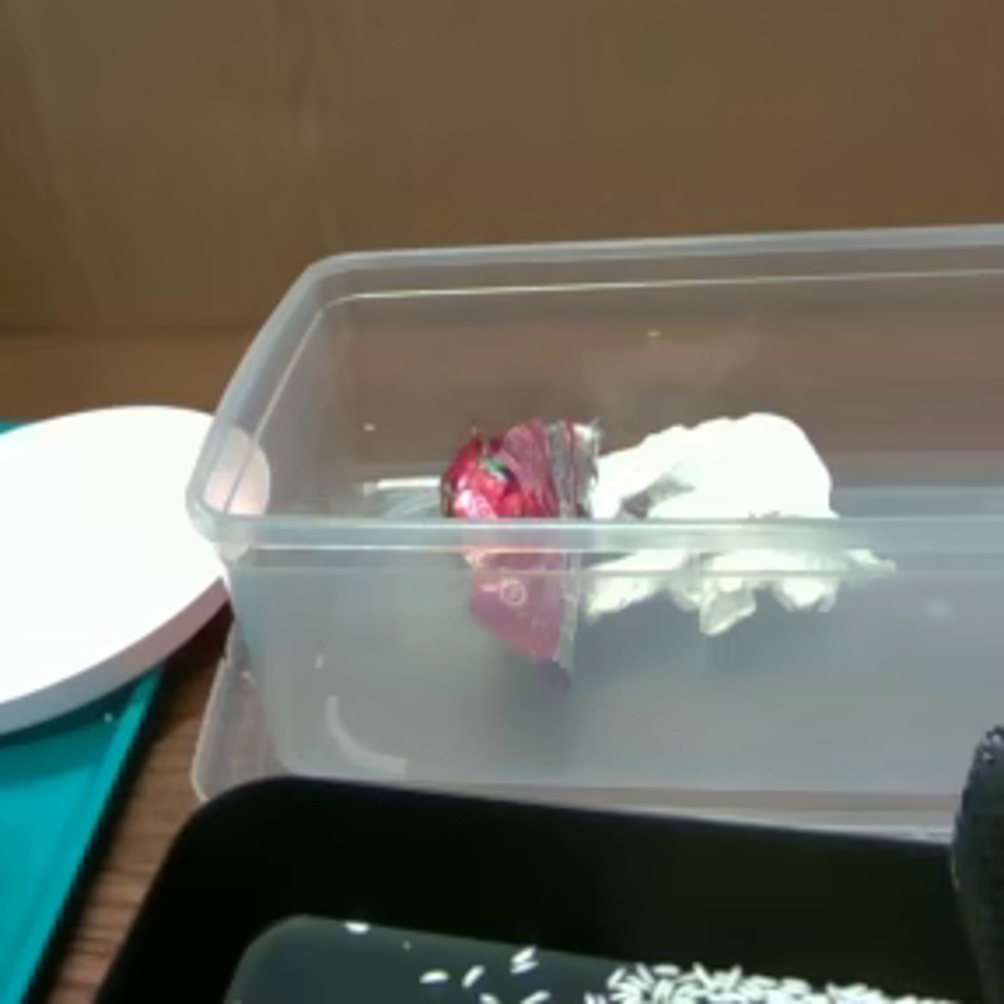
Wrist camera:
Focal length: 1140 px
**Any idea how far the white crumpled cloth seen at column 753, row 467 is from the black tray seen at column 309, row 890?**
Around 199 mm.

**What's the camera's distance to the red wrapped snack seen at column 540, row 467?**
Close to 405 mm.

